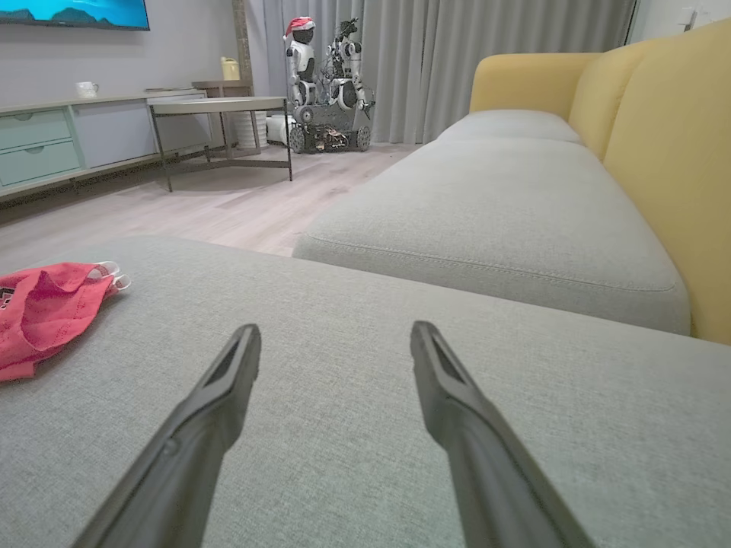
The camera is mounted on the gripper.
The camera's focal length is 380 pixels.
Question: Camera distance of the point at 540,141? I need it in cm. A rough figure will do.
Answer: About 130 cm.

Question: Please tell me whether the point at 709,422 or the point at 23,481 is farther from the camera.
Answer: The point at 709,422.

Question: Please tell me the depth of the point at 670,58 as seen from the camera. I need it in cm. A rough figure will do.
Answer: About 88 cm.

Question: I'd like the distance from the camera to the point at 415,274. I need it in cm. A rough figure will do.
Answer: About 54 cm.

Question: How far from the camera would you say the point at 70,93 is? I need it in cm. A rough figure will do.
Answer: About 203 cm.

Question: How far away does the point at 81,431 sit from the point where this was shot? I need it in cm. A rough figure will do.
Answer: About 19 cm.

Question: How far is the point at 540,141 away from the point at 23,481? I need it in cm. A rough figure will do.
Answer: About 145 cm.

